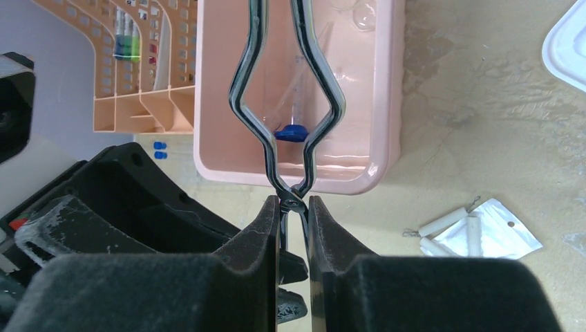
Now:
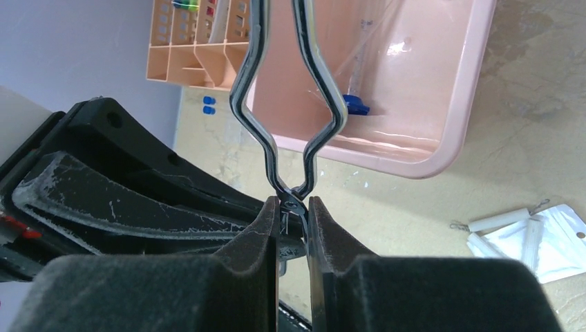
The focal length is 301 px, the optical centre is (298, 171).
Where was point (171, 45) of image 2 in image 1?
[116, 95]
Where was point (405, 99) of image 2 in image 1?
[345, 122]
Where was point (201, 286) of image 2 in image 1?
on the gripper
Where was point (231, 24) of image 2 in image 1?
[173, 71]
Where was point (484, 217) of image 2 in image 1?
[431, 221]
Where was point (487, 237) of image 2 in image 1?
[437, 239]
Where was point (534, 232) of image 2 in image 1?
[474, 227]
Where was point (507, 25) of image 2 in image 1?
[418, 49]
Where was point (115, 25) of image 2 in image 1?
[55, 82]
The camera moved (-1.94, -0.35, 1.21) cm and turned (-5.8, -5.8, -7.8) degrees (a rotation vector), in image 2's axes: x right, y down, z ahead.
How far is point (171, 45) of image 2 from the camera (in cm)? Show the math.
In image 1: (116, 95)
Lens distortion: small
Corrected for the turn = (116, 95) rotated by (5.8, 5.8, 7.8) degrees = (163, 45)
Disparity in x = 163 - 171 = -8 px, too small to triangulate
Depth by eye ≈ 53.2 cm
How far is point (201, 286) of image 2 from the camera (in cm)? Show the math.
In image 1: it moves with the camera, so can't triangulate
Depth by eye ≈ 3.4 cm
